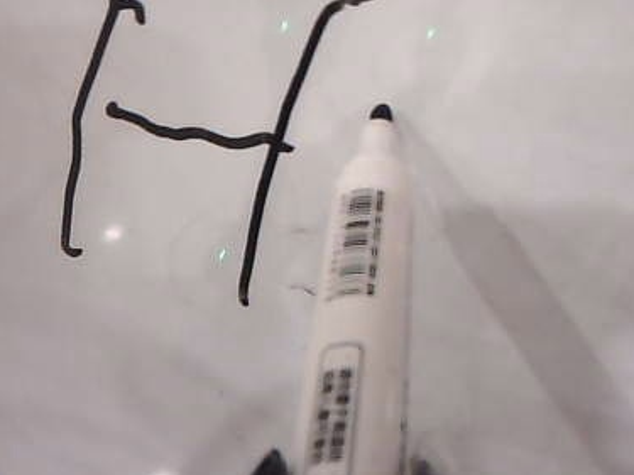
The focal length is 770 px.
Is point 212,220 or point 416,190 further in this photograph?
point 212,220

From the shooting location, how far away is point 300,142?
17.7 centimetres

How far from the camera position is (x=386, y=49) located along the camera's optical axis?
0.16 metres

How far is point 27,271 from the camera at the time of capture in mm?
233

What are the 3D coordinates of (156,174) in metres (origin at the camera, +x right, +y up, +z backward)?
(-0.040, 0.016, -0.199)

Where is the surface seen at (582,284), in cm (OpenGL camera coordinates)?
(5.6, -1.0, -15.9)

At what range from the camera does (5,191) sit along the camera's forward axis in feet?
0.74

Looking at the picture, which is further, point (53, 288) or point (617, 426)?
point (53, 288)

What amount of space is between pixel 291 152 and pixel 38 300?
100 millimetres

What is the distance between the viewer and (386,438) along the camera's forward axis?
0.10 meters

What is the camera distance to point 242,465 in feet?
0.74

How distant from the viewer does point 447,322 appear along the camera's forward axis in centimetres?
17.7

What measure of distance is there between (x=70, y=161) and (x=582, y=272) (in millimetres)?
134

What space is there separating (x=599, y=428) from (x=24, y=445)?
183mm

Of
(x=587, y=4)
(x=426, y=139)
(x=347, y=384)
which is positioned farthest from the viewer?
(x=426, y=139)

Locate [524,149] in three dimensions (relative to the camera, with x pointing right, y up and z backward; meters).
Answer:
(0.043, 0.018, -0.154)

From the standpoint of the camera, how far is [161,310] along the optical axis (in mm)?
216

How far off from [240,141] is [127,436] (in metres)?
0.11

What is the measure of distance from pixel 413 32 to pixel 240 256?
0.241 ft

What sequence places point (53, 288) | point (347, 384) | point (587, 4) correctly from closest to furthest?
point (347, 384), point (587, 4), point (53, 288)

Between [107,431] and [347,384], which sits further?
[107,431]

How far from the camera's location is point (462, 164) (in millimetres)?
161

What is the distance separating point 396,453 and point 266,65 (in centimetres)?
10.1
